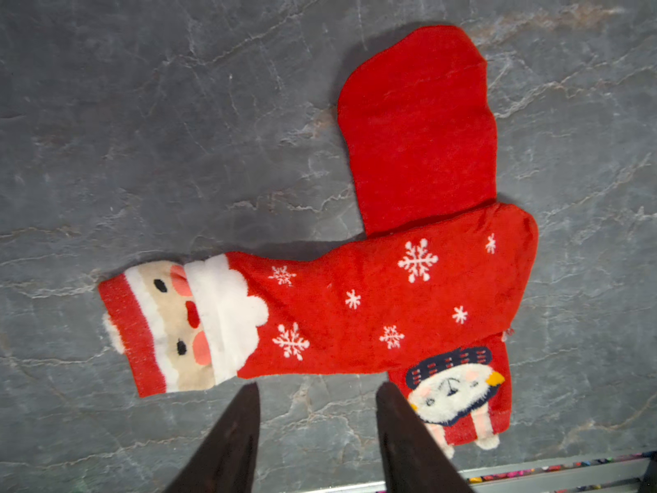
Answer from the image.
farther from camera (the bench at (86,128) vs the point at (437,432)): the point at (437,432)
depth to the point at (621,28): 15.7 cm
greater camera distance (the point at (328,453), the point at (194,238)): the point at (328,453)
dist the point at (448,279) to the bench at (86,128): 20.0 cm
sensor-to-point at (514,163) distance: 16.7 cm
the point at (377,375) z-depth: 19.1 cm
the point at (448,279) z-depth: 16.5 cm
the point at (514,163) to the point at (328,453) dist: 21.9 cm
